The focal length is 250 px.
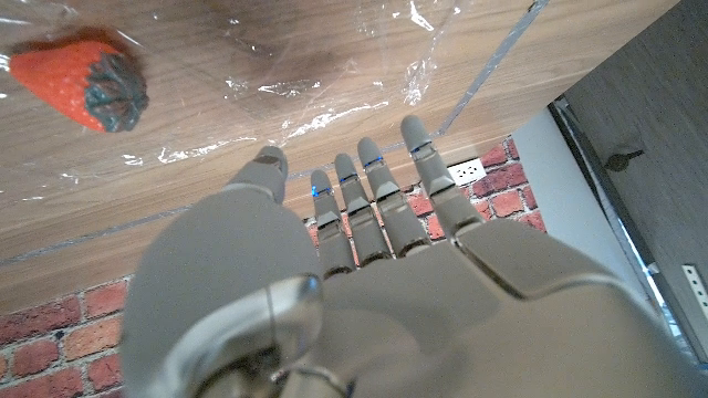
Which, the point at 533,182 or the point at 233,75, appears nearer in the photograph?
the point at 233,75

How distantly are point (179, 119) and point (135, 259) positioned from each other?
1.380 feet

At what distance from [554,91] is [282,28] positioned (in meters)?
0.44

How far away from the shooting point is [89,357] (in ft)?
1.73

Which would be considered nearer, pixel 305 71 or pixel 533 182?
pixel 305 71

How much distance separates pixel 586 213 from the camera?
4.635 ft

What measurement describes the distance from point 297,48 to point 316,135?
115mm

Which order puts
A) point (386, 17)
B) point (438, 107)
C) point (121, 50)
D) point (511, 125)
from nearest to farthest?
point (121, 50) → point (386, 17) → point (438, 107) → point (511, 125)

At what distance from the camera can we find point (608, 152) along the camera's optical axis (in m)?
1.32

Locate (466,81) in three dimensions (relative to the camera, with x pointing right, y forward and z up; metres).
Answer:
(0.135, 0.282, 0.131)

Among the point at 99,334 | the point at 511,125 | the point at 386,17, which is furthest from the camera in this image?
the point at 99,334

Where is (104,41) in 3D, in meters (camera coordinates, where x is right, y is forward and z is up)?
(-0.130, 0.131, 0.080)

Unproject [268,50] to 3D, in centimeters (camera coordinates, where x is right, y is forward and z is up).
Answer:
(-5.4, 16.7, 9.7)

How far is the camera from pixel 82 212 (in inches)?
10.78

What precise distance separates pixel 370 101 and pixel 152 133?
0.20 m

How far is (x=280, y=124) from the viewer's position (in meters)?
0.24

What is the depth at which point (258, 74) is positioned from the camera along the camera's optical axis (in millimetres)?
182

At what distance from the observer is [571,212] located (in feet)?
4.64

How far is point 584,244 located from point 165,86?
190.8 cm

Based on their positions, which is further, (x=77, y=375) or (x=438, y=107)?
(x=77, y=375)

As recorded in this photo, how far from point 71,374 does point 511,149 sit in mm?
1187

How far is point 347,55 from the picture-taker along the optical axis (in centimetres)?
19.3

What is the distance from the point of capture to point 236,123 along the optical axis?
0.727ft
